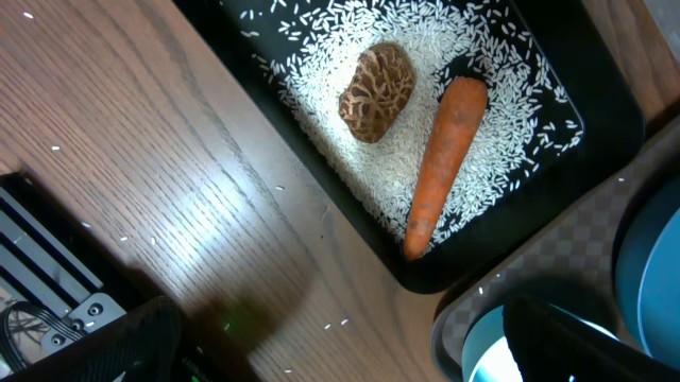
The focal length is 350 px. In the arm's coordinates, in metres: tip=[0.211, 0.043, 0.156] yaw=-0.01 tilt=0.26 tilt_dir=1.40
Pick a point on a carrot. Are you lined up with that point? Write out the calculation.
Carrot: at (463, 101)
Going straight down, the gripper lands at: (332, 193)
Offset right in the image ≈ 0.083 m
Offset up in the image ≈ 0.065 m
Image right, in the arm's axes = (cos(yaw), sin(yaw)) = (cos(-0.01), sin(-0.01)) = (1.000, -0.010)
Image up, in the arm's axes = (-sin(yaw), cos(yaw)) = (0.010, 1.000)
Move = offset right × image right + offset up × image up = 0.083 × (1.000, -0.010) + 0.065 × (0.010, 1.000) = (0.084, 0.064) m
Goal = tip + move = (0.211, 0.043) + (0.084, 0.064) = (0.295, 0.107) m
Length of the move = √(0.084² + 0.064²) = 0.106 m
Lined up (within 0.02 m)? 0.106 ≥ 0.02, so no
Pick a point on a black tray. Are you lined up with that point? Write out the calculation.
Black tray: at (463, 258)
Going straight down, the gripper lands at: (332, 193)
Offset right in the image ≈ 0.099 m
Offset up in the image ≈ -0.049 m
Image right, in the arm's axes = (cos(yaw), sin(yaw)) = (cos(-0.01), sin(-0.01)) = (1.000, -0.010)
Image up, in the arm's axes = (-sin(yaw), cos(yaw)) = (0.010, 1.000)
Move = offset right × image right + offset up × image up = 0.099 × (1.000, -0.010) + (-0.049) × (0.010, 1.000) = (0.099, -0.050) m
Goal = tip + move = (0.211, 0.043) + (0.099, -0.050) = (0.310, -0.007) m
Length of the move = √(0.099² + (-0.050)²) = 0.111 m
Lined up (within 0.02 m)? 0.111 ≥ 0.02, so no
